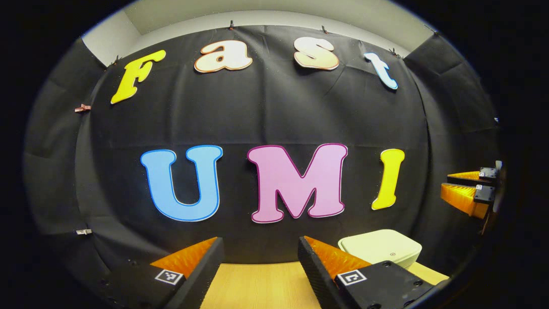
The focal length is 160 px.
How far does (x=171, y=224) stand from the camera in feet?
1.53

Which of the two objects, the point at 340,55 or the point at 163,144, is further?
the point at 340,55

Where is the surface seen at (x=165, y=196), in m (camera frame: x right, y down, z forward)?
(-0.377, 0.159, 0.452)

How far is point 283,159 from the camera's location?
1.673 feet

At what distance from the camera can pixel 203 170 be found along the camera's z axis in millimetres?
476

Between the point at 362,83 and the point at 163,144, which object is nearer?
the point at 163,144

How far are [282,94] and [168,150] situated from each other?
44.3cm

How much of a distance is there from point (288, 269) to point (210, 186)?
0.55 metres

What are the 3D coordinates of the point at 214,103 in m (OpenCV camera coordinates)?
(-0.200, -0.201, 0.498)

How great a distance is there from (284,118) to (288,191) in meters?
0.27

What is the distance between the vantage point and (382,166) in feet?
1.78

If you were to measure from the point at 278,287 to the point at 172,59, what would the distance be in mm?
1180

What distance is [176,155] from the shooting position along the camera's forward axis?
0.47 metres

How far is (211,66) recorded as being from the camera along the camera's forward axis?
504 mm

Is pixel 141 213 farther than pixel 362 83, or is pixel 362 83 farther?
pixel 362 83

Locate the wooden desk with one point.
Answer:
(258,294)

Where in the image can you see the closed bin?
[381, 247]

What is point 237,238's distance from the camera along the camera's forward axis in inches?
20.30

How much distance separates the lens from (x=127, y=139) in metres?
0.44
